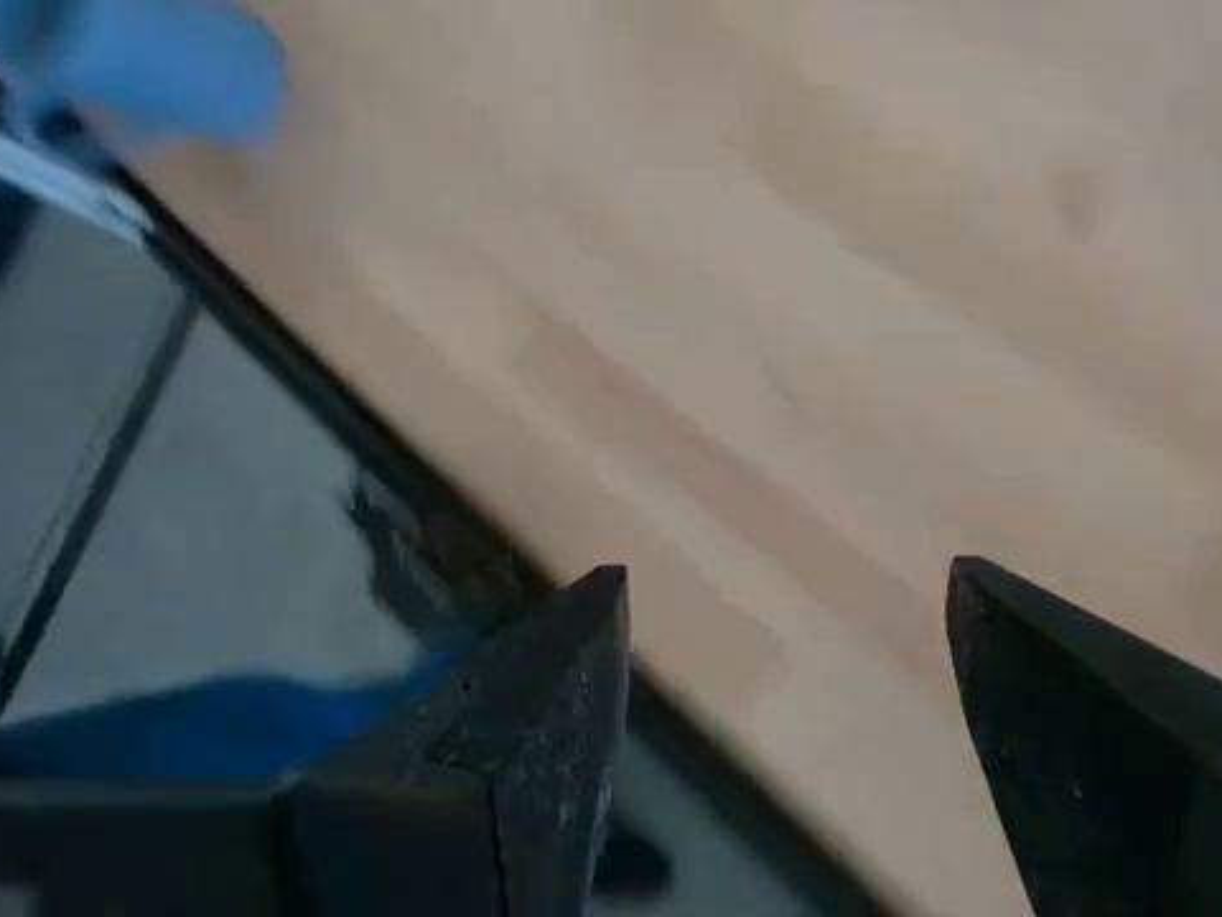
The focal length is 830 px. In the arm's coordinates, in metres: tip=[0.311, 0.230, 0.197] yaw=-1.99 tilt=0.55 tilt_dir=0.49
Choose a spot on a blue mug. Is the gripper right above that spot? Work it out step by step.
Blue mug: at (169, 64)
Going straight down, the gripper lands at: (1001, 496)
Gap right in the image ≈ -0.369 m
Gap up in the image ≈ 0.198 m
Image right, in the arm's axes = (cos(yaw), sin(yaw)) = (cos(-1.99), sin(-1.99)) = (-0.407, -0.913)
Image up, in the arm's axes = (-sin(yaw), cos(yaw)) = (0.913, -0.407)
Move = gap right × image right + gap up × image up = -0.369 × (-0.407, -0.913) + 0.198 × (0.913, -0.407) = (0.331, 0.256) m
Goal = tip + move = (0.311, 0.230) + (0.331, 0.256) = (0.642, 0.486) m
Distance to move = √(0.331² + 0.256²) = 0.418 m
Lined up (within 0.02 m)? 0.418 ≥ 0.02, so no
